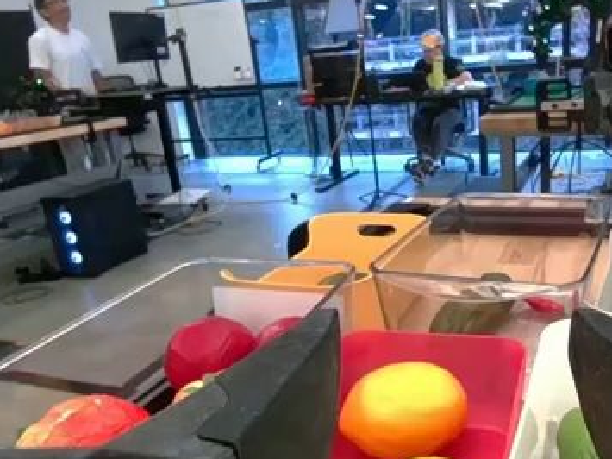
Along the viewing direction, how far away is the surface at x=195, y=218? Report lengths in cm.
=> 441.1 cm
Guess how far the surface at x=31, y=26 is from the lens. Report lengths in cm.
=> 382.4 cm
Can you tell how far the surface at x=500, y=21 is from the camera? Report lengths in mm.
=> 3882 mm
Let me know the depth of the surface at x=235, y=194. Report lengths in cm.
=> 503.8 cm
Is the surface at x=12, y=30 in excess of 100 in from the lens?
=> Yes
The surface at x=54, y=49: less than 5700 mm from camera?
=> Yes
